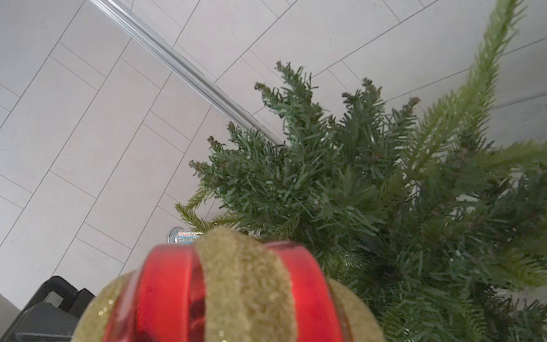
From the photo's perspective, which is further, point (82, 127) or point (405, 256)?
point (82, 127)

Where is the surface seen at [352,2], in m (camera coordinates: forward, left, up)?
(0.558, -0.116, 0.238)

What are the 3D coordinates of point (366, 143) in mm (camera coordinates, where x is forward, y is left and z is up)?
(271, -69, 18)

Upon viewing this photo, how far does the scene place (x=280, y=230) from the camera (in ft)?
0.76

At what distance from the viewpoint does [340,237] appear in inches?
9.04

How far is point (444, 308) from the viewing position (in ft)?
0.68

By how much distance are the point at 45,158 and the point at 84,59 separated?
0.24 metres

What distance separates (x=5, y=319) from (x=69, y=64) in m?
0.72

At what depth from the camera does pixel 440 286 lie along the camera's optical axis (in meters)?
0.21

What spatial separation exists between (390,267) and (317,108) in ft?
0.41

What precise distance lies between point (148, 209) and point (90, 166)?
0.17 m

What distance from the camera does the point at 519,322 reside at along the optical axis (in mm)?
232

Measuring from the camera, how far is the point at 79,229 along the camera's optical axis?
2.291ft

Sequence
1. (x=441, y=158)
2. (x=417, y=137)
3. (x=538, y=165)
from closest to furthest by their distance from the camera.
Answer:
1. (x=538, y=165)
2. (x=441, y=158)
3. (x=417, y=137)

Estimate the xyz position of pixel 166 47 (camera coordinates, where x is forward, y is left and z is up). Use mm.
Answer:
(826, 274, 284)

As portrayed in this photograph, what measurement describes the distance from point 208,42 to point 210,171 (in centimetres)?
63.8

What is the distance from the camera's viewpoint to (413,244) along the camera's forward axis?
0.23 m

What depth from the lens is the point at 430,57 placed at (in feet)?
1.91

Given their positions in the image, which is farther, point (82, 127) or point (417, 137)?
point (82, 127)

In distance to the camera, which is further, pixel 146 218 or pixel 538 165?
pixel 146 218

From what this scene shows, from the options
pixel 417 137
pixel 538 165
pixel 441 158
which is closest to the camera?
pixel 538 165

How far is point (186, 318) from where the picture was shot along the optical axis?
0.07 m

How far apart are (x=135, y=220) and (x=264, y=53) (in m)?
0.47
